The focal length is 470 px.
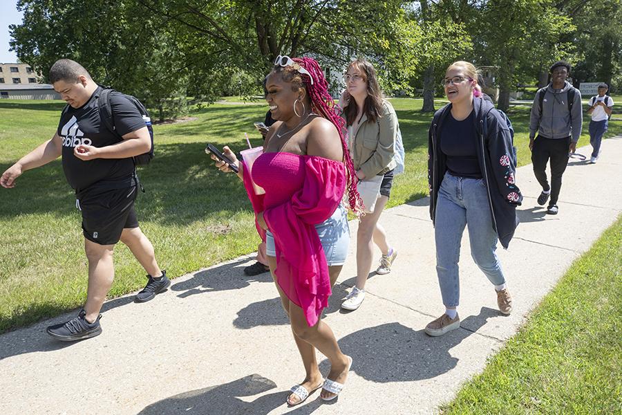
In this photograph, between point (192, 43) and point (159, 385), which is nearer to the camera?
point (159, 385)

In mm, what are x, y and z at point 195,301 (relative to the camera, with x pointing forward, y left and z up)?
(4121, 1020, -832)

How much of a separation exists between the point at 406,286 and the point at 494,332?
39.6 inches

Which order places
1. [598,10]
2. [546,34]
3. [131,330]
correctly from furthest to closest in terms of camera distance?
[598,10]
[546,34]
[131,330]

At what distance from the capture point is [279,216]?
241 cm

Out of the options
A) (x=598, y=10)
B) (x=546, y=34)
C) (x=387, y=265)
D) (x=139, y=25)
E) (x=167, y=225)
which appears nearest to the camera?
(x=387, y=265)

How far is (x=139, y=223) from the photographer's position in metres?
6.36

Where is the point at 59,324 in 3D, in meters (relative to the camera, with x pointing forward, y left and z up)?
(3.51, 1.88, -0.88)

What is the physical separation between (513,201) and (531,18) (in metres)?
20.4

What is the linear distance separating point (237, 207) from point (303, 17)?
5207 millimetres

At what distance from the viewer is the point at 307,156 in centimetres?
240

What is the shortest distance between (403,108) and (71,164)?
28.4m

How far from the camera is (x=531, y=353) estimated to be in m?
3.15

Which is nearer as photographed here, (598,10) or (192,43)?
(192,43)

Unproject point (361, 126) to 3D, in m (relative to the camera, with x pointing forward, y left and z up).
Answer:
(3.86, -0.41, 0.66)

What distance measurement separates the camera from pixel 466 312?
3.80 metres

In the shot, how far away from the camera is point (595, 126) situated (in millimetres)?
11117

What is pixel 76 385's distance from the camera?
298 centimetres

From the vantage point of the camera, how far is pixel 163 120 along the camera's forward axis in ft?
78.2

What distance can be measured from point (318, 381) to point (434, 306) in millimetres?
1491

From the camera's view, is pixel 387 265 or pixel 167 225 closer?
pixel 387 265

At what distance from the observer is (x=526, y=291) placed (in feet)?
13.6

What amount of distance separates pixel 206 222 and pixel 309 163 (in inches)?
174
